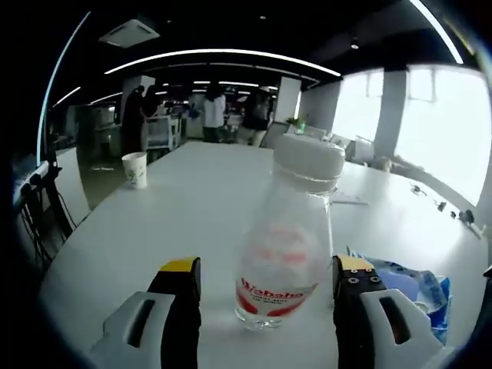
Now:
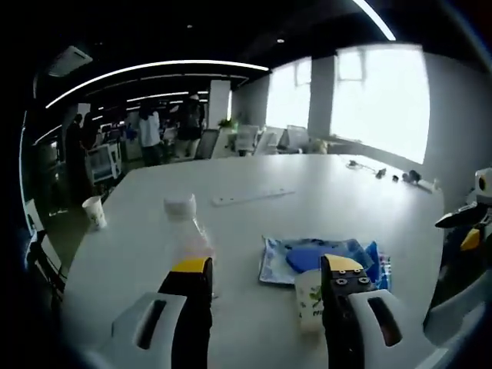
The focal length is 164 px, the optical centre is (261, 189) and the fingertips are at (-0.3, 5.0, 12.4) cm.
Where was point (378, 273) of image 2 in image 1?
[445, 313]
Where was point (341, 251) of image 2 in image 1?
[417, 281]
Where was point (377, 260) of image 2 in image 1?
[447, 299]
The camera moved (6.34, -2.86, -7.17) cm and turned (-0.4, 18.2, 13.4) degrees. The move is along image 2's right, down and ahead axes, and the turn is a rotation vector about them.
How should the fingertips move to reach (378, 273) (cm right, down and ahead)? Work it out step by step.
Match in image 1: (445, 313)
Lens distortion: too large to triangulate
Estimated depth ≈ 21.4 cm
Right of the camera ≈ 21.5 cm
Down from the camera ≈ 15.4 cm
From the fingertips = (right, down, depth) - fingertips = (21.5, 15.4, 21.4) - (-0.3, 5.0, 12.4) = (21.8, 10.4, 9.0) cm
If I closed now, would that point be between the fingertips? no
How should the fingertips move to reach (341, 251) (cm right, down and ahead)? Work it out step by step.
Match in image 1: (417, 281)
Lens distortion: too large to triangulate
Estimated depth ≈ 29.6 cm
Right of the camera ≈ 16.7 cm
Down from the camera ≈ 13.1 cm
From the fingertips = (right, down, depth) - fingertips = (16.7, 13.1, 29.6) - (-0.3, 5.0, 12.4) = (17.0, 8.1, 17.2) cm
If I closed now, would that point be between the fingertips? no
